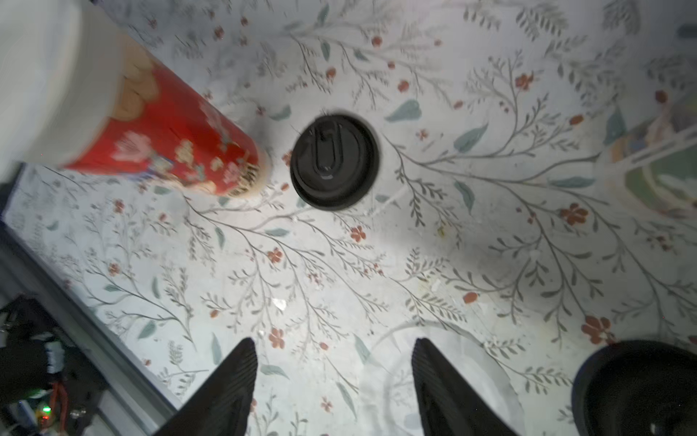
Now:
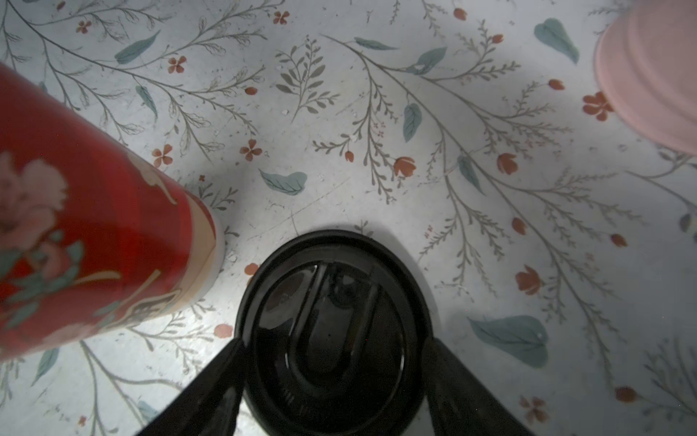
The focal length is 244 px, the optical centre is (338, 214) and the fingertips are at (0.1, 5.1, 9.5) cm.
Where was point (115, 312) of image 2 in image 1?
[242, 164]
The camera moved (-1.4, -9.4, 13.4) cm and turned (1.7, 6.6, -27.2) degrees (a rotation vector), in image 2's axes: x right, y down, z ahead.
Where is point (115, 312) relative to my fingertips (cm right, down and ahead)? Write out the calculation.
Same point in image 1: (242, 164)
Lens distortion: small, but non-square pixels can throw off triangulation
Depth ≈ 7.6 cm
Right of the camera ≈ -6.9 cm
Down from the camera ≈ 2.9 cm
Offset = (right, down, depth) − fingertips = (-6.9, 2.9, 7.6) − (0.1, 5.1, 9.5) = (-7.0, -2.2, -1.9) cm
Between the fingers? no
